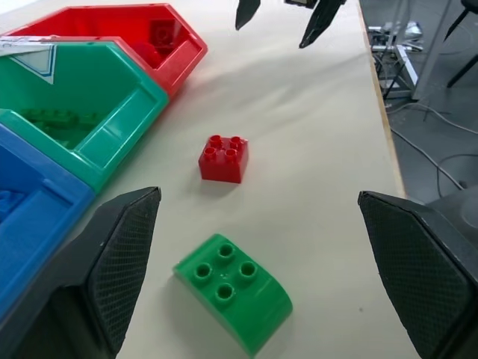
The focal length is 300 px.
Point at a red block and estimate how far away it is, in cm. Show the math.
Pixel: (225, 156)
Edges: (200, 155), (247, 161)
Size in the image = sqrt((247 - 200)^2 + (161 - 155)^2) = 47 px
Real size ≈ 3.5 cm
Distance = focal length * real size / size in the image = 300 * 3.5 / 47 = 22.3 cm
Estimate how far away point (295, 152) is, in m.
0.238
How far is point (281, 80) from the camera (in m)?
0.325
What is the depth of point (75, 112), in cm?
28.2
